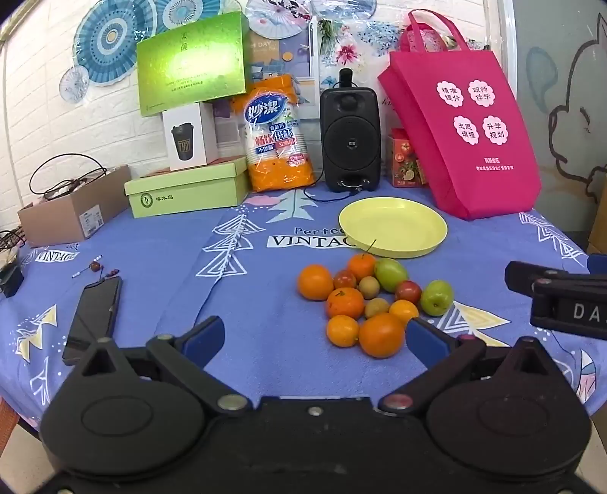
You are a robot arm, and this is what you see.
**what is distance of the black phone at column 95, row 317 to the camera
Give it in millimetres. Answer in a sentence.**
The range from the camera to the black phone at column 95, row 317 is 290 millimetres.

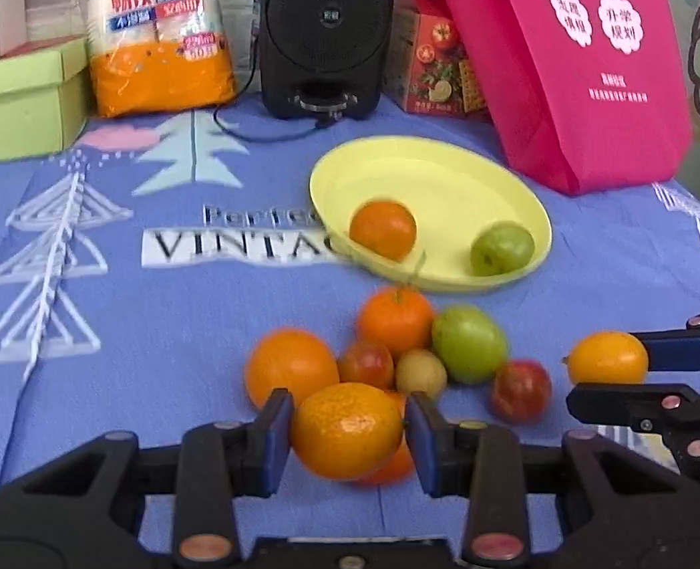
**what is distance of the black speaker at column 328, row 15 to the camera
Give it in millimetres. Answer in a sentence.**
The range from the camera to the black speaker at column 328, row 15 is 418 millimetres.

